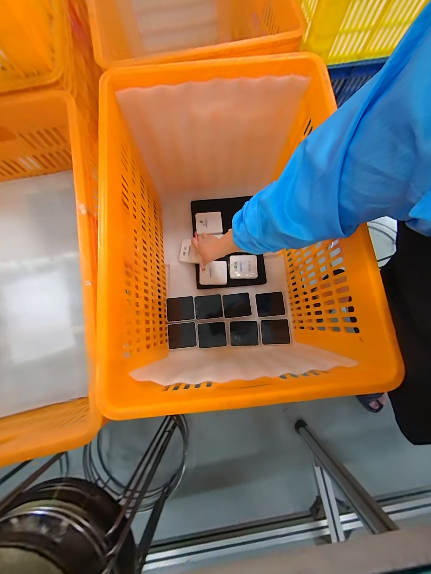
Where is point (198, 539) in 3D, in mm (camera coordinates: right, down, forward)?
(-54, 816, 639)

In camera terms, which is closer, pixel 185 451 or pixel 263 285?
pixel 263 285

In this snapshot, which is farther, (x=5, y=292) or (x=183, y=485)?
(x=183, y=485)

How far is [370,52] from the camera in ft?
1.936

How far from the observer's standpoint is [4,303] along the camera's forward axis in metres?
0.517

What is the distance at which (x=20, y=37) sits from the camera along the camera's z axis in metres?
0.367

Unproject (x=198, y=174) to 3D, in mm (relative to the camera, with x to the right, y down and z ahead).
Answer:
(-57, -383, 673)

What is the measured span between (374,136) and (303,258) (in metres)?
0.386

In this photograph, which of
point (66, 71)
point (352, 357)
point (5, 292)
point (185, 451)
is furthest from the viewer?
point (185, 451)

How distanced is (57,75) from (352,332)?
0.804 meters

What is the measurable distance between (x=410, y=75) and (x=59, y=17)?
2.508ft

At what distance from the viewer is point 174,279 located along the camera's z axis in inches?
27.92

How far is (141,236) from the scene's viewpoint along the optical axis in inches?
20.38

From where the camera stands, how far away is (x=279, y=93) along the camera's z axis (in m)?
0.465

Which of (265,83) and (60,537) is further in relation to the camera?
(265,83)

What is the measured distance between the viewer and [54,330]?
1.725 feet

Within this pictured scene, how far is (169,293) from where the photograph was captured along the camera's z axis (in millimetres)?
690

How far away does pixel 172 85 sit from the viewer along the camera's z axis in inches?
16.99

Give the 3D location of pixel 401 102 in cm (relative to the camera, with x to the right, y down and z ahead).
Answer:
(14.9, -14.8, 15.9)

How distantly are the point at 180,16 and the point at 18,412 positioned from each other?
1.467 m

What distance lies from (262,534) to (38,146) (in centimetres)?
127.7

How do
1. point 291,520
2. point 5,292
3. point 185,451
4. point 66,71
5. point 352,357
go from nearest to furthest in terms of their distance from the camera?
point 352,357
point 66,71
point 5,292
point 291,520
point 185,451

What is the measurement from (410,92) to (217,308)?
1268mm
